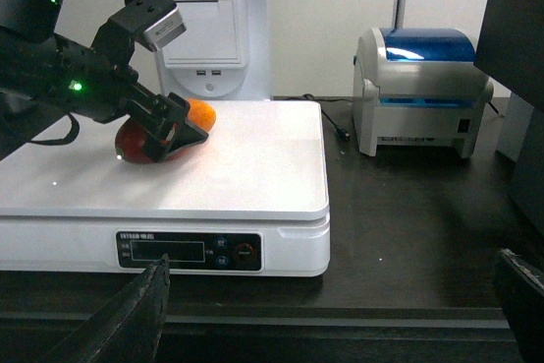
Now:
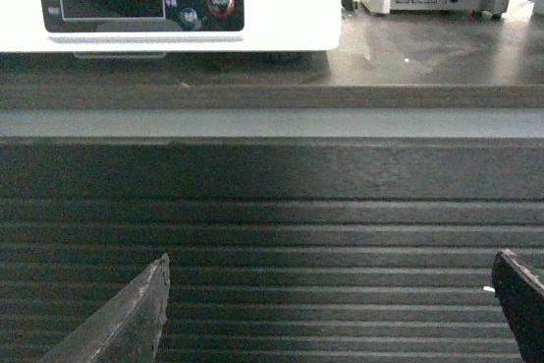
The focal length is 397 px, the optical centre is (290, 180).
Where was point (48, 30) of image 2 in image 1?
[121, 266]
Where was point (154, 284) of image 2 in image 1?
on the gripper
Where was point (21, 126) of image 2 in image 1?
hidden
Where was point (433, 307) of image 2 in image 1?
out of view
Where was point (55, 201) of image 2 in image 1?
out of view
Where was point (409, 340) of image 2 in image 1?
out of view
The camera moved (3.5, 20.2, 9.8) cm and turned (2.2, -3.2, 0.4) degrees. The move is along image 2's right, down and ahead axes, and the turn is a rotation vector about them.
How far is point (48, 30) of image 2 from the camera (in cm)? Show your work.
Same point in image 1: (121, 266)
Lens distortion: small
Corrected for the turn = (121, 266) rotated by (-2.2, 3.2, -0.4) degrees = (146, 281)
Shift in y = 281 - 30 = 251 px
Pixels from centre = 281 - 180 = 101 px
Depth = (focal length * move down - pixels from centre * move ahead) / shift = (397 * 20.2 - 101 * 9.8) / 251 = (8019.4 - 989.8) / 251 = 7029.6 / 251 = 28.0 cm
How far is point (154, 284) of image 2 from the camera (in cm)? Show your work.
Same point in image 1: it moves with the camera, so can't triangulate
Estimated depth: about 8.8 cm
